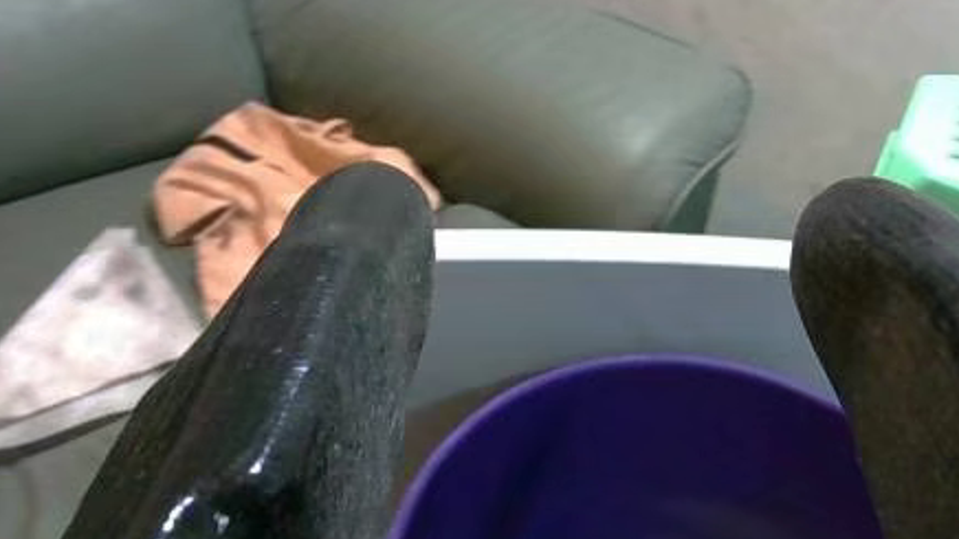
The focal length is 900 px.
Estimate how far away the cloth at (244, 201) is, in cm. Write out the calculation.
Real size ~ 19.6 cm
Edges: (163, 241), (368, 143)
Size in pixels = sqrt((368 - 163)**2 + (241 - 143)**2) = 227 px
Depth = focal length * real size / size in pixels = 900 * 19.6 / 227 = 77.7 cm
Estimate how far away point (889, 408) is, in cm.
8.3
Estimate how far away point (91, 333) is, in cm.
64.2
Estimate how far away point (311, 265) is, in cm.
7.4
